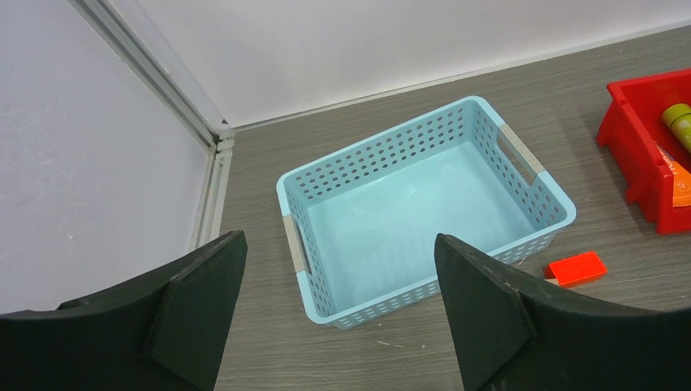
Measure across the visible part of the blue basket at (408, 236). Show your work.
Physical span ≈ 29.7 cm
Edges: (292, 259), (538, 161)
Apparent span = √((538 − 292)² + (259 − 161)²) = 265 px
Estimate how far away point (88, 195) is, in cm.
44.1
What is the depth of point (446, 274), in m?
0.13
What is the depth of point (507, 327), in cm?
8.4
